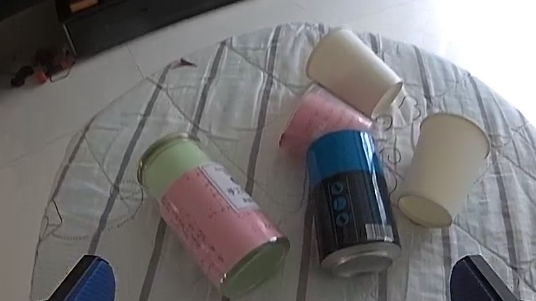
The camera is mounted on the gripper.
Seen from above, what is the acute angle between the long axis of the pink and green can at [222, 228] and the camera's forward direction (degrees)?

38

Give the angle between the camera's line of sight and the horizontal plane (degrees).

53

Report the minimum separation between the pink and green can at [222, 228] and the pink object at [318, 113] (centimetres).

7

